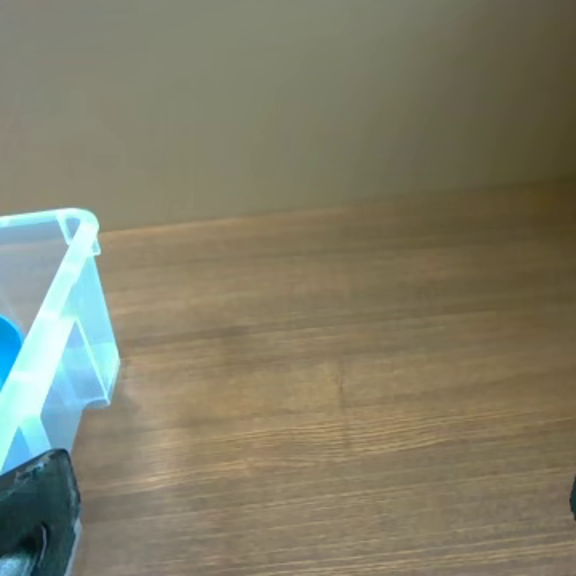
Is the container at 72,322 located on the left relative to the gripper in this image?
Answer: Yep
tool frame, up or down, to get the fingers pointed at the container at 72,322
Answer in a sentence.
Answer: For pointing at the container at 72,322, the required vertical shift in the gripper's own frame is down.
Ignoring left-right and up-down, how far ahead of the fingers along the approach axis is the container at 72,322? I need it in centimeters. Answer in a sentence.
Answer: The fingertips would draw level with the container at 72,322 after a forward move of 23.1 cm.
